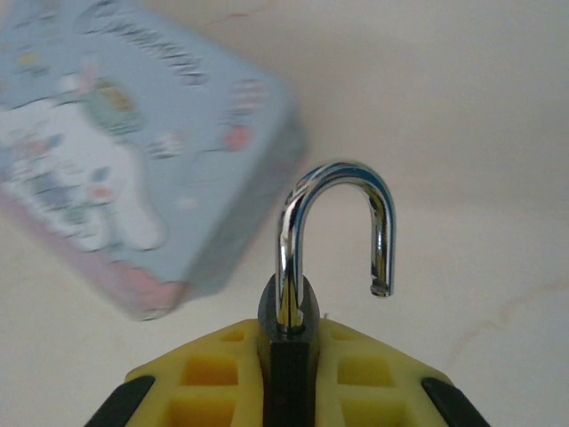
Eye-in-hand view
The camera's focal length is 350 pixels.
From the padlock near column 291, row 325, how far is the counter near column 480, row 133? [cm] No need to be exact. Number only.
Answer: 19
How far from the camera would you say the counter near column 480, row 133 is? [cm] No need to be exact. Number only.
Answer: 21
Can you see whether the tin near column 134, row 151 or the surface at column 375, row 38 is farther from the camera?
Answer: surface at column 375, row 38
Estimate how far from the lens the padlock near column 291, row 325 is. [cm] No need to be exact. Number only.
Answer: 7
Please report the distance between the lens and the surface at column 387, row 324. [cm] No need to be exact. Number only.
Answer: 21
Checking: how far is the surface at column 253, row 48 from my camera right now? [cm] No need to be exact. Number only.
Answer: 24
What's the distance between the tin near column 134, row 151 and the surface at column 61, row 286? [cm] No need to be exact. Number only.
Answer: 15
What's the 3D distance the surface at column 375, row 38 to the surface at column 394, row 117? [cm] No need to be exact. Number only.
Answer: 6
